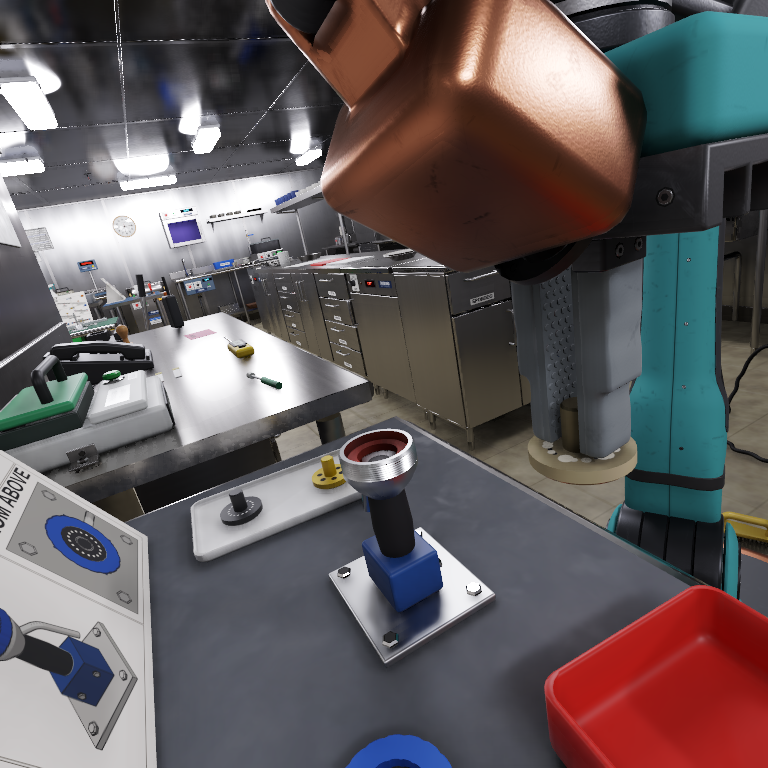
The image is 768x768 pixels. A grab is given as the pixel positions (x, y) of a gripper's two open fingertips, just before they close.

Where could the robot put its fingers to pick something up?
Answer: [[335, 507], [428, 465]]

